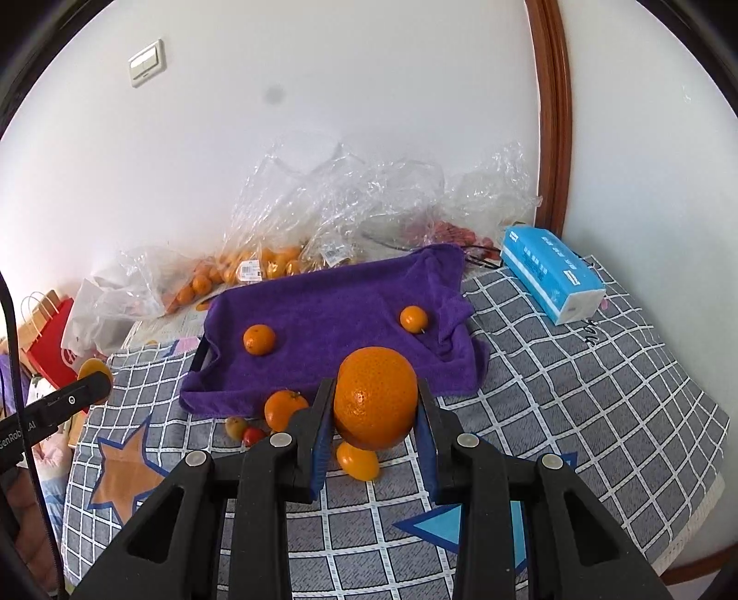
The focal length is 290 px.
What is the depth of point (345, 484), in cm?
21.8
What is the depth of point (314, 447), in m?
0.076
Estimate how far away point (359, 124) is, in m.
0.431
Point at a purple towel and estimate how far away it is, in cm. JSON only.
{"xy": [323, 314], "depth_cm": 38.9}
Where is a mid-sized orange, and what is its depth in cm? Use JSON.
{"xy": [259, 339], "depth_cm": 32.9}
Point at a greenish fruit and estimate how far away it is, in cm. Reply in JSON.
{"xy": [235, 427], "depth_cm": 24.8}
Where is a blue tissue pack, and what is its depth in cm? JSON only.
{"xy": [551, 275], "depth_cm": 30.1}
